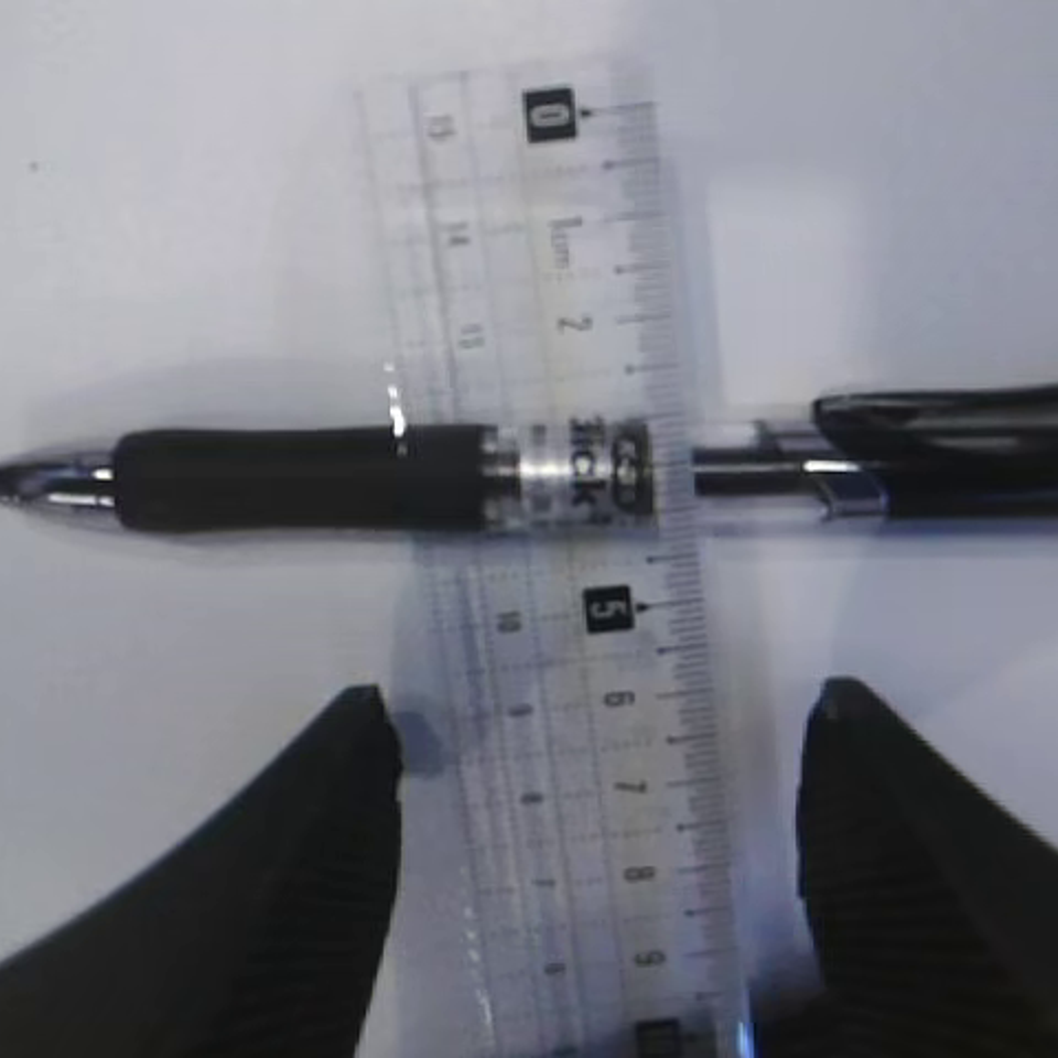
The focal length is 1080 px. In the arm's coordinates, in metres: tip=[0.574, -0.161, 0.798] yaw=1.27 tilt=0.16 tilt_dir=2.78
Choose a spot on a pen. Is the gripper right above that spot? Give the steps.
Pen: at (622, 468)
Going straight down, the gripper lands at: (592, 713)
Gap right in the picture ~ 0.003 m
Gap up in the picture ~ 0.029 m
Picture right, in the arm's axes = (cos(yaw), sin(yaw)) = (cos(1.27), sin(1.27)) = (0.296, 0.955)
Picture up, in the arm's axes = (-sin(yaw), cos(yaw)) = (-0.955, 0.296)
Move = gap right * picture right + gap up * picture up = 0.003 * (0.296, 0.955) + 0.029 * (-0.955, 0.296) = (-0.027, 0.011) m
Goal = tip + move = (0.574, -0.161) + (-0.027, 0.011) = (0.547, -0.150) m
Length of the move = sqrt((-0.027)**2 + 0.011**2) = 0.029 m
Lined up (within 0.02 m)? 0.029 >= 0.02, so no
